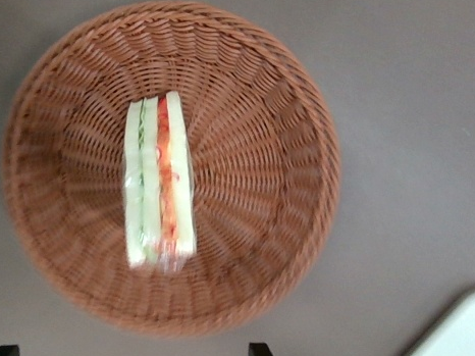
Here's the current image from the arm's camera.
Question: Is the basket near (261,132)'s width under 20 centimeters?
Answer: nope

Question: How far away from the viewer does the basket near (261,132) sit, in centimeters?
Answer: The basket near (261,132) sits about 36.4 centimeters away.

